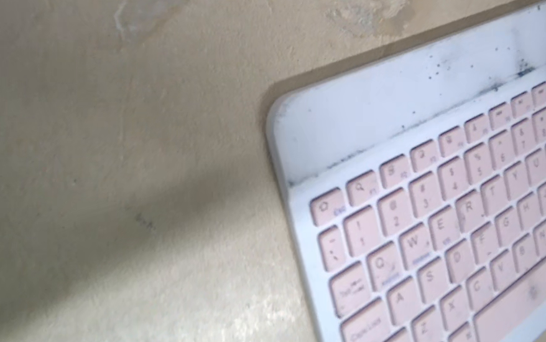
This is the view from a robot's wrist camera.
In terms of distance to the camera, between the spot at (245, 295) and the spot at (17, 47) the larger belongs to the spot at (245, 295).
The camera depth at the spot at (505, 273) is 204 mm.
Measured point to point, the spot at (17, 47) and the spot at (261, 273) are 96 mm apart.
As the crow flies, the spot at (155, 253) to the spot at (329, 150) is 66 mm.
In camera coordinates, the spot at (261, 273) has a depth of 147 mm.
